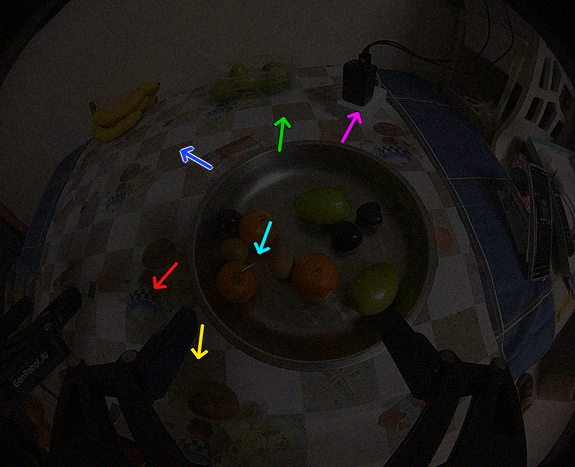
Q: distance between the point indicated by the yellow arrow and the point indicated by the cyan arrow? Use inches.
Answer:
approx 4.9 inches
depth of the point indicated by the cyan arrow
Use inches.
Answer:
It's 8.7 inches away.
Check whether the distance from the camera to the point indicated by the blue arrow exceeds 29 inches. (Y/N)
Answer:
N.
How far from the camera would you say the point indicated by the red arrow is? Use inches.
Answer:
That's 8.4 inches.
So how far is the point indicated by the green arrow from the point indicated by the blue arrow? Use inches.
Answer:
About 6.7 inches.
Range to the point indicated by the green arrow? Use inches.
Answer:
Depth: 12.2 inches.
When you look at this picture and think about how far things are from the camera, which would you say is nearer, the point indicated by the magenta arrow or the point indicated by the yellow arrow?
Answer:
The nearer one is the point indicated by the yellow arrow.
